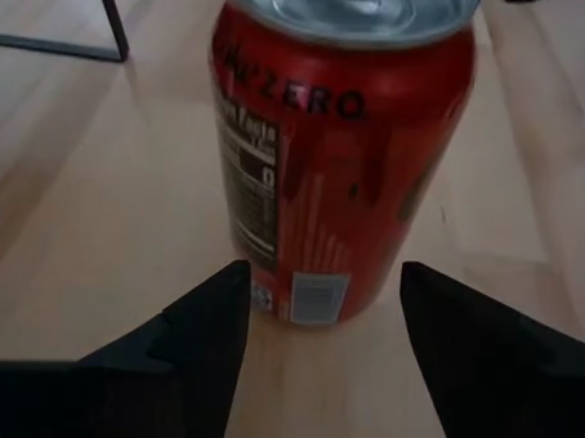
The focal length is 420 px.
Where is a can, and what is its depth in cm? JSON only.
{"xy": [342, 59], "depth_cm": 7.6}
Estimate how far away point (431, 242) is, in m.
0.20
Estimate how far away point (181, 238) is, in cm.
19.2
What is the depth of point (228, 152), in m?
0.10
